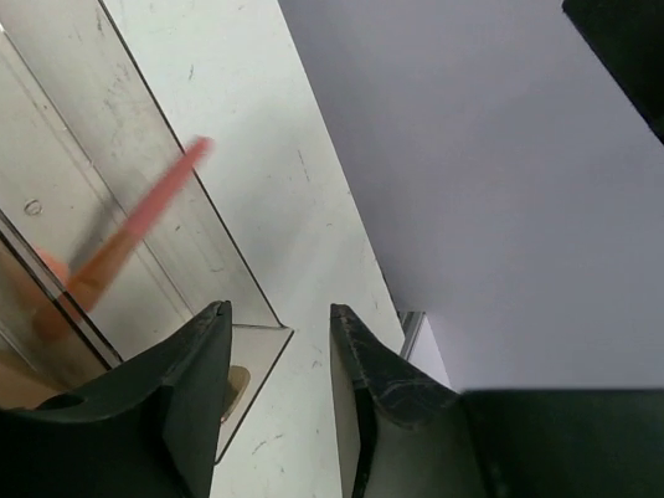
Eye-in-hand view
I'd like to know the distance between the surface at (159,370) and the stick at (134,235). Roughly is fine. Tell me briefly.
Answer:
17 centimetres
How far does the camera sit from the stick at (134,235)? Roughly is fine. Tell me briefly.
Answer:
Close to 25 centimetres.
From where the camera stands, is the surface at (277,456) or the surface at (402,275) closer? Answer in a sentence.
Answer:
The surface at (277,456) is the nearer one.
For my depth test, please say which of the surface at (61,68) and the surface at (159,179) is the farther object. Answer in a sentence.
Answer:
The farther one is the surface at (159,179).
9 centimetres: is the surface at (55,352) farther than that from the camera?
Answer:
yes
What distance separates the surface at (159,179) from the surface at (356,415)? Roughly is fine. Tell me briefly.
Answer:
Estimated: 21 centimetres.
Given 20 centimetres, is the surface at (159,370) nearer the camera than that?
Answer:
yes
